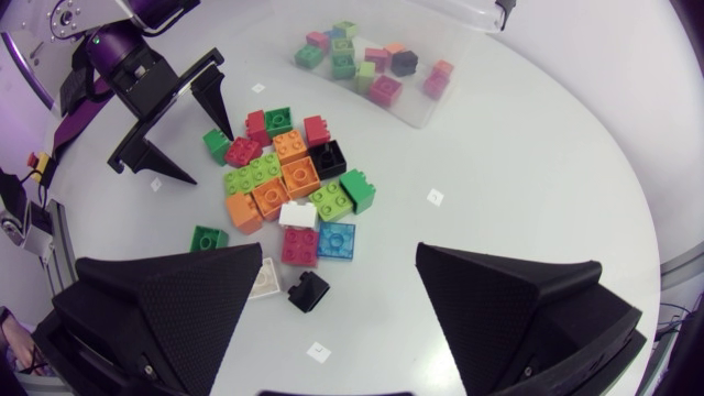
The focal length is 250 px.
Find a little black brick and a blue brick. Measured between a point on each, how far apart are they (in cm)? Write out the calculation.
Little black brick: pixel (309, 290), depth ≈ 18.8 cm
Blue brick: pixel (336, 241), depth ≈ 21.8 cm
Difference in the image plane ≈ 4.1 cm
Depth difference = 21.8 - 18.8 = 3.0 cm
Straight-line distance = √(difference in the image plane² + depth difference²) = √(4.1² + 3.0²) = 5.1 cm
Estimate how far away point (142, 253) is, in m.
0.226
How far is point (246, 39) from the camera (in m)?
0.403
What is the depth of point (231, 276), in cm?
7.3
